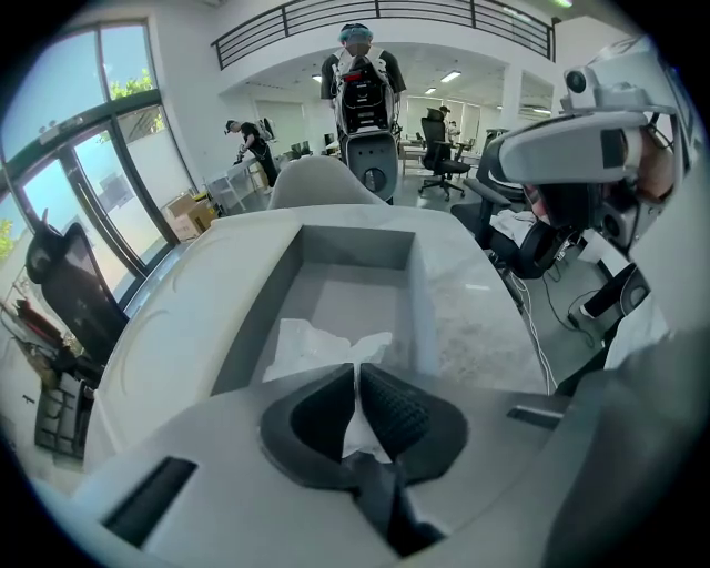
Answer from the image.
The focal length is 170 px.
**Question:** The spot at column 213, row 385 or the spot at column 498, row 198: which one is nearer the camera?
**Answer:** The spot at column 213, row 385

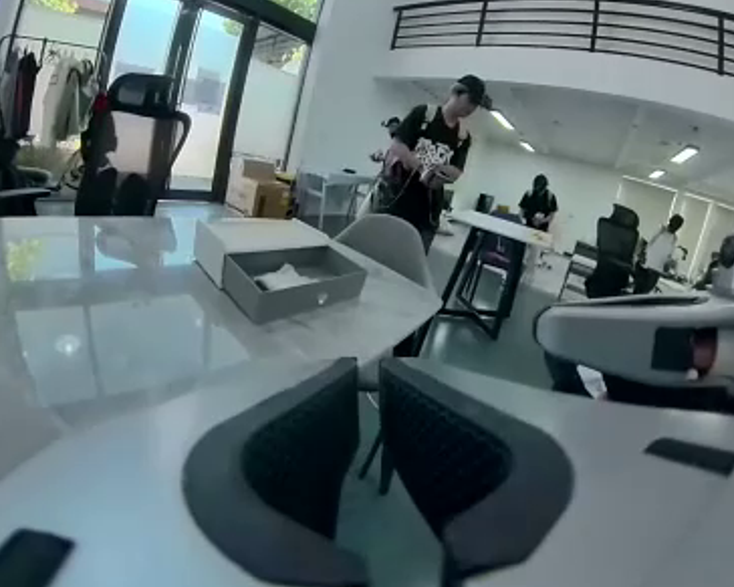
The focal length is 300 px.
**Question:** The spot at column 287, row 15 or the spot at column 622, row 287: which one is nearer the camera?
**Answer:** The spot at column 622, row 287

